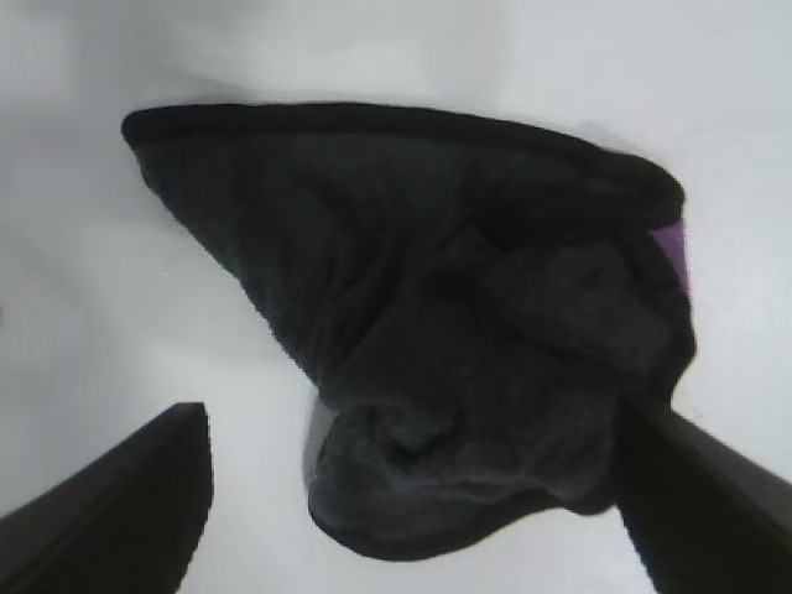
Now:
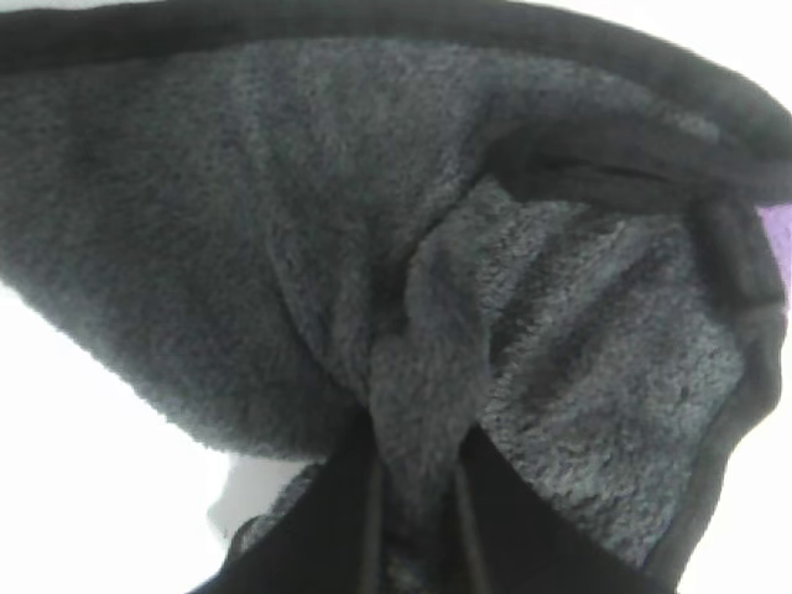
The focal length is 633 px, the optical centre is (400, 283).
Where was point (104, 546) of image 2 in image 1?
[237, 464]
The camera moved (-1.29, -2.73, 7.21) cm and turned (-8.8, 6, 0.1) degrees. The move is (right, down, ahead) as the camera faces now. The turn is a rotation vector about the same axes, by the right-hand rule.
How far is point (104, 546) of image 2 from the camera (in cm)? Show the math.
Match in image 1: (237, 464)
Lens distortion: small
Without the rotation = (237, 464) rotated by (8.8, -6, -0.1) degrees = (171, 367)
Parallax in y = 367 - 546 = -179 px
Pixels from centre = 367 - 283 = 84 px
Depth = (focal length * move down - pixels from centre * move ahead) / parallax = (633 * (-2.73) - 84 * 7.21) / (-179) = (-1728.09 - 605.64) / (-179) = -2333.73 / (-179) = 13.0 cm
